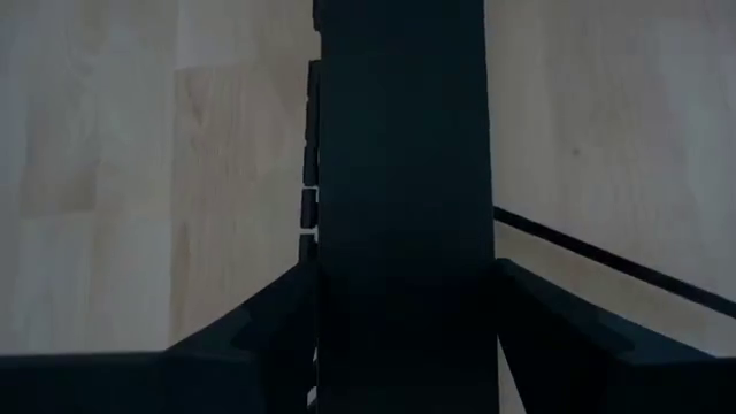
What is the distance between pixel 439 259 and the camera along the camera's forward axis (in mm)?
101

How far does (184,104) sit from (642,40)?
8.27 inches

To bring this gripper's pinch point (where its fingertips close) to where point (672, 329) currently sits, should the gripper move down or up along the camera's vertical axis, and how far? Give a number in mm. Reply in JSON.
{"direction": "down", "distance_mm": 27}

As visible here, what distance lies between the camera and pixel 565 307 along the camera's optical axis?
0.241ft

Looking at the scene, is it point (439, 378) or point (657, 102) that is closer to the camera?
point (439, 378)

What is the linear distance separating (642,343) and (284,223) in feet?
0.453

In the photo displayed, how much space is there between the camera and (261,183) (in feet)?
0.568

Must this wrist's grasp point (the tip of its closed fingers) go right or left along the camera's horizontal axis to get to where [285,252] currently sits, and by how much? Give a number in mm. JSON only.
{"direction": "left", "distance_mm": 49}

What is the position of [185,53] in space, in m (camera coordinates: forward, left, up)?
(0.189, 0.095, 0.079)

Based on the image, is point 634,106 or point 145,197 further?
point 145,197

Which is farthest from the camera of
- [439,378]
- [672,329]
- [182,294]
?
[182,294]

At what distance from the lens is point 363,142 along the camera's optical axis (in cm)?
10.5

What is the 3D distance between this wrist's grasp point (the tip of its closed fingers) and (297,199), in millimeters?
78

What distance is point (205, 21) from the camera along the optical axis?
190mm

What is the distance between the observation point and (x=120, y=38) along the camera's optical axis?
7.73 inches

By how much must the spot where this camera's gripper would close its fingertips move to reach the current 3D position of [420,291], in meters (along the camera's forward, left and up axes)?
(-0.010, -0.002, -0.003)

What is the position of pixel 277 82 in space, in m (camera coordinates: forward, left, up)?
(0.179, 0.045, 0.061)

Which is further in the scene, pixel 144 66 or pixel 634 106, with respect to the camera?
pixel 144 66

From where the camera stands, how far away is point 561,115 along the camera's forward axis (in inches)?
6.15

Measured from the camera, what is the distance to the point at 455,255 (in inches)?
3.96

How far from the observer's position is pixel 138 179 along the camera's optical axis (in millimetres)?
184

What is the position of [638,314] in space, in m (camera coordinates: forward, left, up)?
(0.141, -0.102, -0.040)

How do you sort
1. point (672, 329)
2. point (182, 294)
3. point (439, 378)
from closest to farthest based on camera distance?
point (439, 378) → point (672, 329) → point (182, 294)

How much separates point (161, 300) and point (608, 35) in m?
0.231

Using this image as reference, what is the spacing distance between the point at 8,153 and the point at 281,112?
0.504 feet

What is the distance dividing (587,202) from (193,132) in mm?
181

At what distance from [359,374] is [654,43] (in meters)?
0.175
